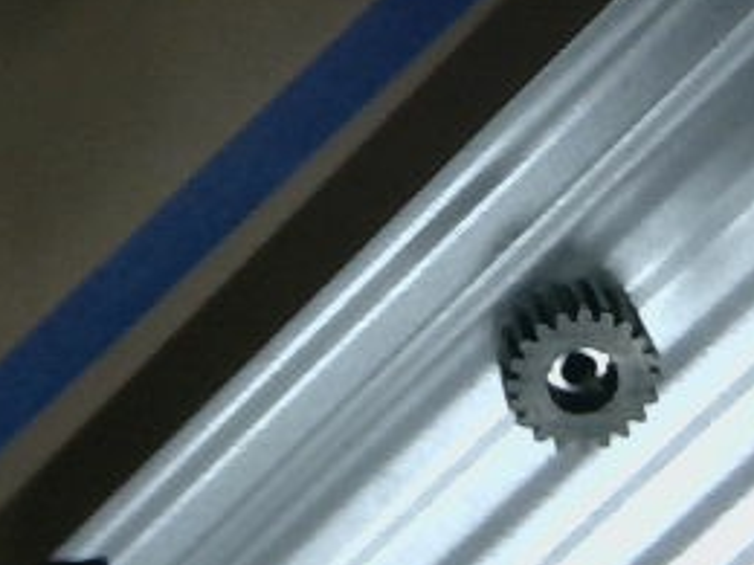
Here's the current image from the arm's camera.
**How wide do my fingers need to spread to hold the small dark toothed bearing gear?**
2.1 centimeters

